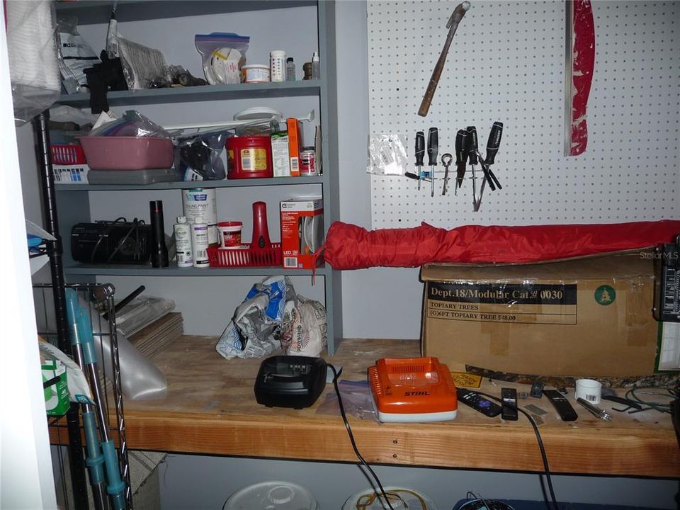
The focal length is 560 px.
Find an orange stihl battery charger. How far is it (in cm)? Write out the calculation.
Position in the image: (413, 389)
Edge pixels: (368, 380), (457, 399)
Span in the image = √((457 − 368)² + (399 − 380)²) = 91 px
Physical span ≈ 21.2 cm
Depth = focal length × physical span ÷ span in the image = 560 × 21.2 ÷ 91 = 130.5 cm
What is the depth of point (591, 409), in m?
1.314
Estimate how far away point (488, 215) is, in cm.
173.4
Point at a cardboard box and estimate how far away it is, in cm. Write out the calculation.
Position in the image: (544, 317)
Edge pixels: (423, 315), (676, 338)
Span in the image = √((676 − 423)² + (338 − 315)²) = 254 px
Physical span ≈ 63.6 cm
Depth = focal length × physical span ÷ span in the image = 560 × 63.6 ÷ 254 = 140.2 cm
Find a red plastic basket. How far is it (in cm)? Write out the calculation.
Position in the image: (245, 256)
Edge pixels: (207, 258), (280, 255)
Span in the image = √((280 − 207)² + (258 − 255)²) = 73 px
Physical span ≈ 21.7 cm
Depth = focal length × physical span ÷ span in the image = 560 × 21.7 ÷ 73 = 166.5 cm
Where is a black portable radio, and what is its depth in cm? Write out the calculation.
Position in the image: (111, 242)
Edge pixels: (71, 242), (151, 242)
Span in the image = 151 − 71 = 80 px
Physical span ≈ 24.3 cm
Depth = focal length × physical span ÷ span in the image = 560 × 24.3 ÷ 80 = 170.1 cm
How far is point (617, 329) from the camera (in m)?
1.386
